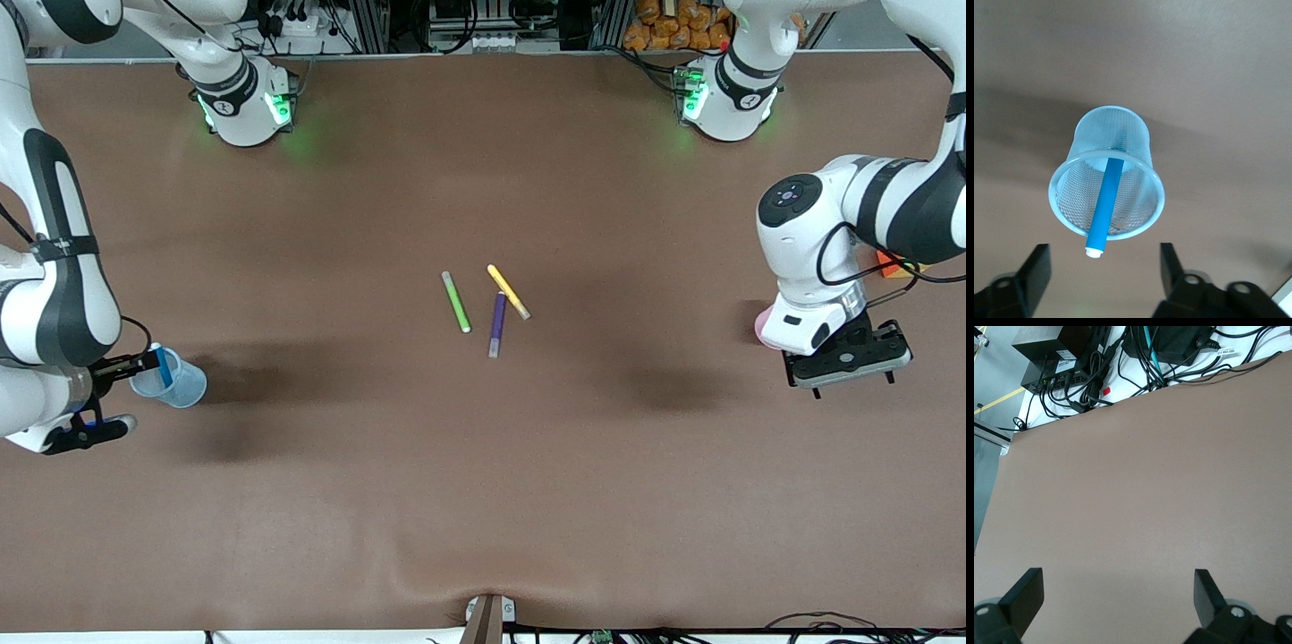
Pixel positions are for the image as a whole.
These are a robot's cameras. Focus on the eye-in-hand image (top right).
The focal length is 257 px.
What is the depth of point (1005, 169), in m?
0.30
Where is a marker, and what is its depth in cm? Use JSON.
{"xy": [1105, 207], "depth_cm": 20.8}
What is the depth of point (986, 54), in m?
0.23
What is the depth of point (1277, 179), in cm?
29.7
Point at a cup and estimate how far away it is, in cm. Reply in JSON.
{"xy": [1123, 142], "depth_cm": 20.2}
